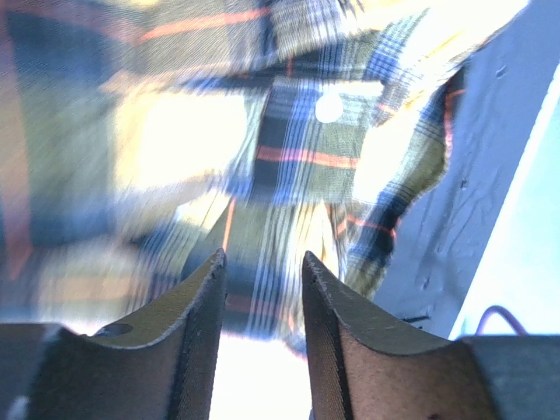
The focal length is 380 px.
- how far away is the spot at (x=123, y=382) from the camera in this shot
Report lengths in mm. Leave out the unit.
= 47
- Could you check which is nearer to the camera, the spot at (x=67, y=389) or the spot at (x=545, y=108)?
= spot at (x=67, y=389)
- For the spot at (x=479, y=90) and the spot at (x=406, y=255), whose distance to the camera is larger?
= spot at (x=406, y=255)
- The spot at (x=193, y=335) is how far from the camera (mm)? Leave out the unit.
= 78
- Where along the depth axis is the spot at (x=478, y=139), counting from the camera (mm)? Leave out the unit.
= 273
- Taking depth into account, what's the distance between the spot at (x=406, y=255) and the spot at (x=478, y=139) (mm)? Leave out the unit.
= 101
